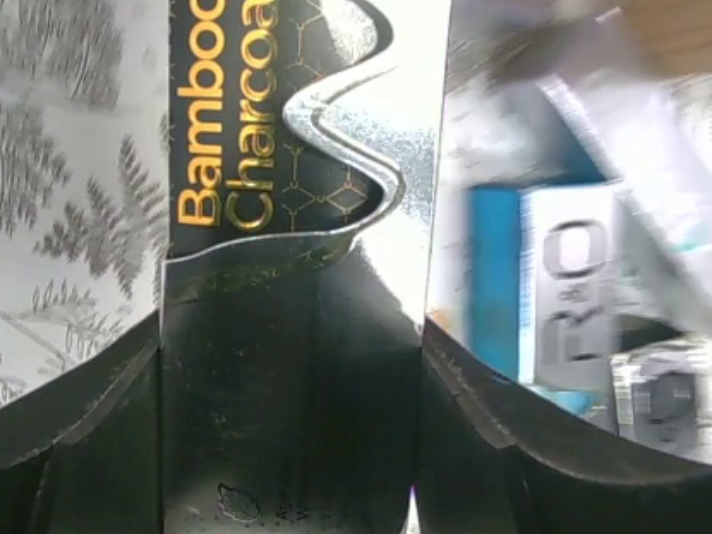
Work out how far the point at column 656, row 242 is from the camera's viewpoint.
Roughly 12.4 in.
Quick one: depth of the point at column 529, row 344?
Roughly 11.3 in.
Between the point at column 55, row 141 and the point at column 426, row 335, what's closest to the camera?
The point at column 426, row 335.
Estimate, in the real 3D scene, the distance from the point at column 656, row 242 to the point at column 134, row 148.
Roughly 9.2 in.
How far from the camera would you say the point at column 400, row 141 is?
Roughly 4.3 in.
Quick check: how far is the point at column 426, row 335 from the point at column 400, row 141?
Roughly 1.5 in.
Could you estimate how far the point at column 316, row 12 is from the camera?
Roughly 3.9 in.
How far back from the lens is the point at column 134, row 148?
Roughly 9.9 in.
